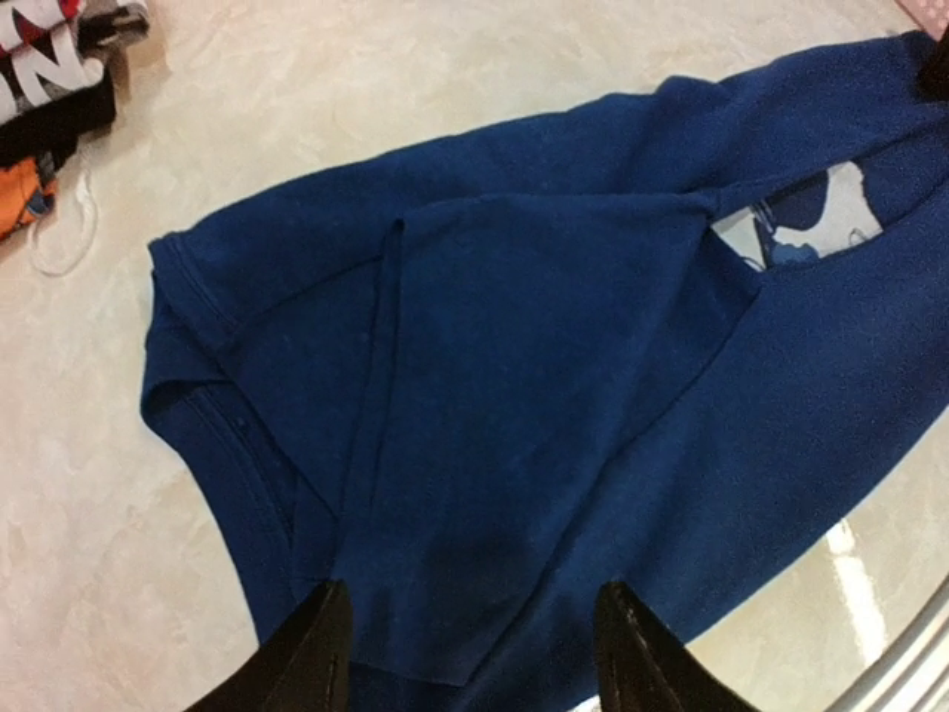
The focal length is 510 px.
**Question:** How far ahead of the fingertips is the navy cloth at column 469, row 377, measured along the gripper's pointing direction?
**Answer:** 9.5cm

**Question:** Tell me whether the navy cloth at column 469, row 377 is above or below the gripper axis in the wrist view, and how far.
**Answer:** 0.3cm up

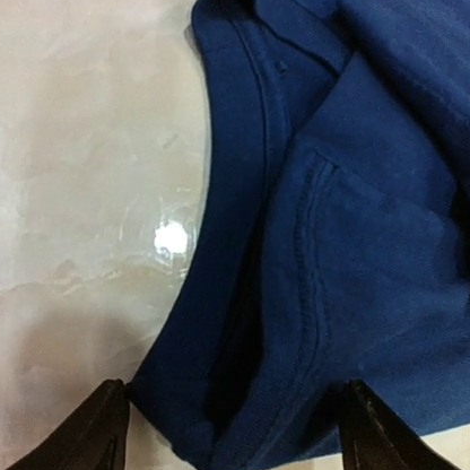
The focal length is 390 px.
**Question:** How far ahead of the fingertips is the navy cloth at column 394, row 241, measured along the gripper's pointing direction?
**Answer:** 4.4cm

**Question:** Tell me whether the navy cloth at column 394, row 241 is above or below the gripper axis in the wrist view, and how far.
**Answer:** 2.4cm up

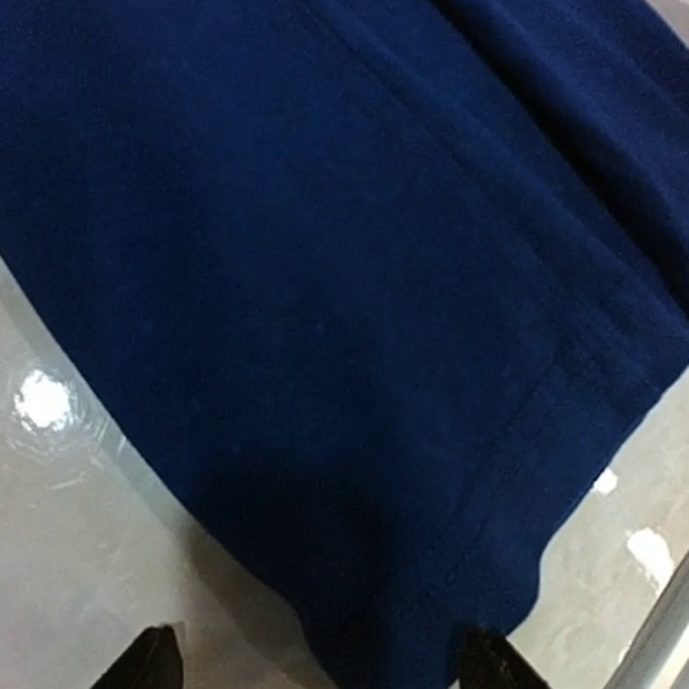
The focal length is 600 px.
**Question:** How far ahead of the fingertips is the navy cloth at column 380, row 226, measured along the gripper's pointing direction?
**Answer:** 6.4cm

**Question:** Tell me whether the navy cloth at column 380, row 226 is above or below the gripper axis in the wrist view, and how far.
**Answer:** 5.9cm up

